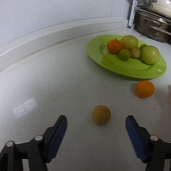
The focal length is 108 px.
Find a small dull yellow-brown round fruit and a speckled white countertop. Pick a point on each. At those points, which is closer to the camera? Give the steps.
Small dull yellow-brown round fruit: pixel (101, 115), depth ≈ 13.7 cm
Speckled white countertop: pixel (44, 84), depth ≈ 19.3 cm
Compare the depths: 13.7 < 19.3
Answer: small dull yellow-brown round fruit
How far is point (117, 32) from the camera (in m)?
0.415
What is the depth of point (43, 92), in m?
0.180
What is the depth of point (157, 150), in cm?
5.7
